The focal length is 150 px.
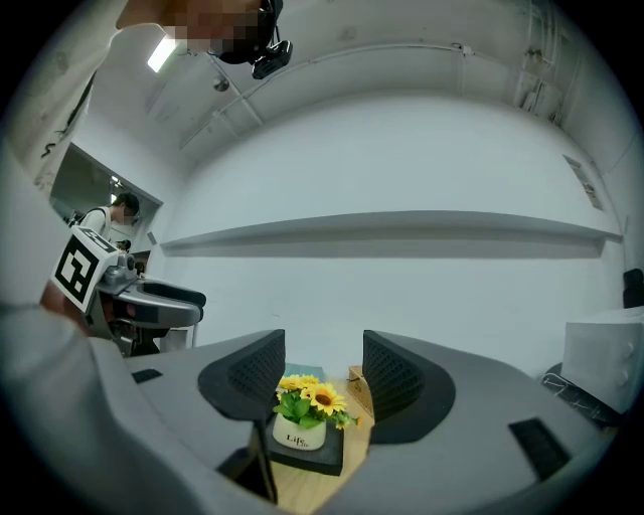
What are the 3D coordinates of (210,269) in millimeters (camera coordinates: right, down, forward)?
(-936, 126, 1111)

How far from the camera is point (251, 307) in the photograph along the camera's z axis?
2.794 feet

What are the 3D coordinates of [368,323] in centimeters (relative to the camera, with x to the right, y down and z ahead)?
(20.3, 30.4, 61.7)

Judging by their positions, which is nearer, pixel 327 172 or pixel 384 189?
pixel 384 189

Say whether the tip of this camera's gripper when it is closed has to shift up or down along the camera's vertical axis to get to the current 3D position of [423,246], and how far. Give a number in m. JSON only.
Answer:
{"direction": "up", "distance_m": 0.086}

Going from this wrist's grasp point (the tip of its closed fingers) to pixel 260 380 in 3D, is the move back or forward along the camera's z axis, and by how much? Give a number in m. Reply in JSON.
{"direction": "back", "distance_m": 0.037}

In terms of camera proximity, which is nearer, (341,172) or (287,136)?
(341,172)

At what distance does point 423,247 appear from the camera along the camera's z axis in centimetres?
62.6

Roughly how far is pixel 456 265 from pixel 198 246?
199.3cm

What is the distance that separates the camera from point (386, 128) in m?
0.759

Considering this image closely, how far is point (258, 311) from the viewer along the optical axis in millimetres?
827

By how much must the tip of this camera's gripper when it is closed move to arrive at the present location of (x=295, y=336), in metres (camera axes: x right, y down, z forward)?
(-0.129, 0.364, 0.602)

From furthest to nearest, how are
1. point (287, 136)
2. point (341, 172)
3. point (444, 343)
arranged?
point (287, 136), point (341, 172), point (444, 343)

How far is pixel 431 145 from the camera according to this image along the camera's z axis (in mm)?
616

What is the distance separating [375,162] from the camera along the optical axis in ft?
2.275

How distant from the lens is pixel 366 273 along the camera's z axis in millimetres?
686

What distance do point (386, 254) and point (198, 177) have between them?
8.327ft

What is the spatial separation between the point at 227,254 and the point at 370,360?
4.078 ft

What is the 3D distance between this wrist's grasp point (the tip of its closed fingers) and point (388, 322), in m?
0.613

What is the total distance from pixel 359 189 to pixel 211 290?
1253mm

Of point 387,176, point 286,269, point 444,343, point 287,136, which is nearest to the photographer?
point 444,343

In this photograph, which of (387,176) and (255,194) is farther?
(255,194)

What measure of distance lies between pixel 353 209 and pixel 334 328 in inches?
21.38

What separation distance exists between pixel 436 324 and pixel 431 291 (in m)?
0.143

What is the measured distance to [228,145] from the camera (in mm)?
1661

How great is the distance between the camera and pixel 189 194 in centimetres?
158.9

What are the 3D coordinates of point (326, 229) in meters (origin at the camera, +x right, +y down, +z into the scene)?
(0.022, -0.129, 0.802)
